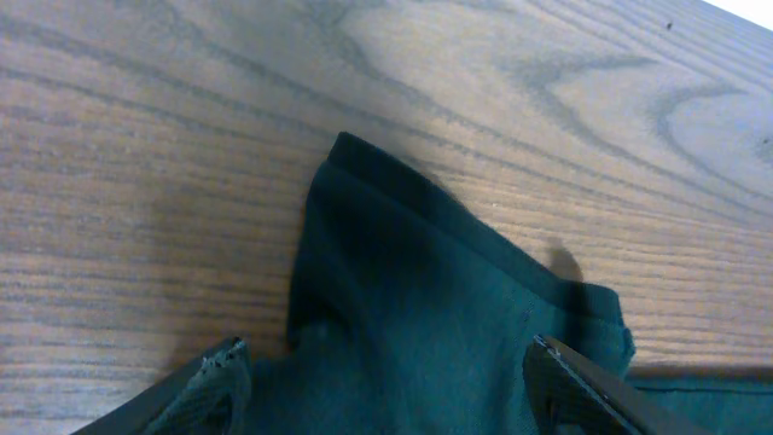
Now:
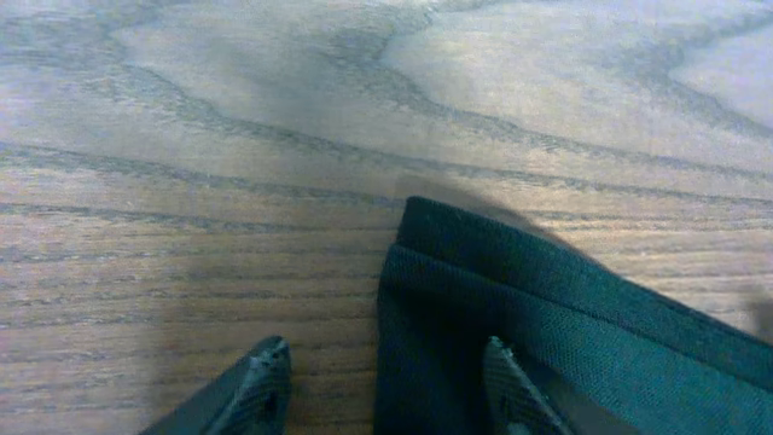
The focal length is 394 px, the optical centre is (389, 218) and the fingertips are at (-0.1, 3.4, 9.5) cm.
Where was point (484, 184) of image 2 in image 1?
[397, 135]
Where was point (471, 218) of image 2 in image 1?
[385, 156]
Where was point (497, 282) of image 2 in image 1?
[390, 202]
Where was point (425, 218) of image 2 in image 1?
[351, 149]
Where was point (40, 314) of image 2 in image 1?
[48, 163]
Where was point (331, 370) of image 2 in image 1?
[266, 240]
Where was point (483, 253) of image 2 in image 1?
[389, 181]
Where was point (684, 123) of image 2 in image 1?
[546, 123]
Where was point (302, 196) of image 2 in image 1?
[262, 116]
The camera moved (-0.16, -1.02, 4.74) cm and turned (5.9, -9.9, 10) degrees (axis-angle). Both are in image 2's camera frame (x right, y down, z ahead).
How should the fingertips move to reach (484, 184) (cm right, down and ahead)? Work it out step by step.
Match in image 1: (397, 135)
Lens distortion: small
Corrected for the turn = (397, 135) rotated by (-5.9, 9.9, -10) degrees = (454, 169)
Parallax in x = 454 - 484 = -30 px
Pixels from centre = 454 - 389 = 65 px
Depth = (focal length · move right - pixels from centre · move ahead) / parallax = (394 · (-0.16) - 65 · 4.74) / (-30) = (-63.04 - 308.1) / (-30) = -371.14 / (-30) = 12.4 cm
Right of the camera = (x - centre x) · depth / focal length = (484 - 389) · 12.4 / 394 = 3.0 cm
Down from the camera = (y - centre y) · depth / focal length = (184 - 218) · 12.4 / 394 = -1.1 cm
From the fingertips = (right, down, depth) - fingertips = (3.0, -1.1, 12.4) - (-0.1, 3.4, 9.5) = (3.1, -4.5, 2.9) cm
Would closing now pinch that exact spot? no
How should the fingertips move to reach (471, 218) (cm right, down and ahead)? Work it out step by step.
Match in image 1: (385, 156)
Lens distortion: small
Corrected for the turn = (385, 156) rotated by (-5.9, 9.9, -10) degrees = (446, 192)
Parallax in y = 192 - 218 = -26 px
Pixels from centre = 192 - 218 = -26 px
Depth = (focal length · move down - pixels from centre · move ahead) / parallax = (394 · (-1.02) - (-26) · 4.74) / (-26) = (-401.88 - (-123.24)) / (-26) = -278.64 / (-26) = 10.7 cm
Right of the camera = (x - centre x) · depth / focal length = (471 - 389) · 10.7 / 394 = 2.2 cm
Down from the camera = (y - centre y) · depth / focal length = (218 - 218) · 10.7 / 394 = 0.0 cm
From the fingertips = (right, down, depth) - fingertips = (2.2, 0.0, 10.7) - (-0.1, 3.4, 9.5) = (2.3, -3.4, 1.2) cm
Would closing now pinch that exact spot? no
